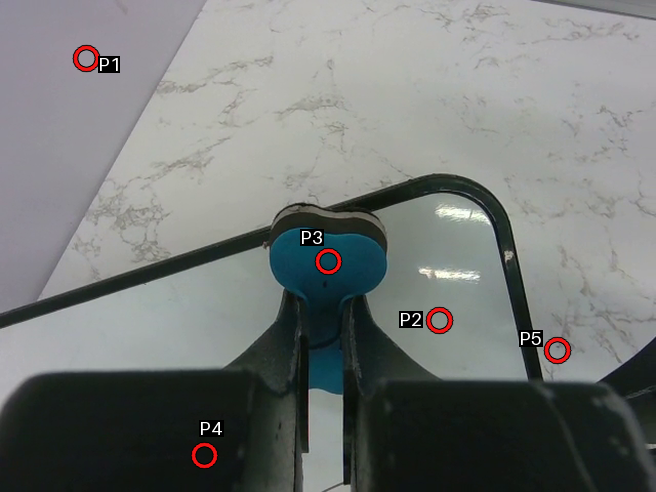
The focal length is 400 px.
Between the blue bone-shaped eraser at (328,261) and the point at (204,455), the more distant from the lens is the blue bone-shaped eraser at (328,261).
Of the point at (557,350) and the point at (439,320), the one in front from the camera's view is the point at (439,320).
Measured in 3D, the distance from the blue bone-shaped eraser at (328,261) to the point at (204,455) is 0.087 m.
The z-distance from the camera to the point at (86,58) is 0.398 m.
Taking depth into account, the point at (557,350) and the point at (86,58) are 0.502 m apart.
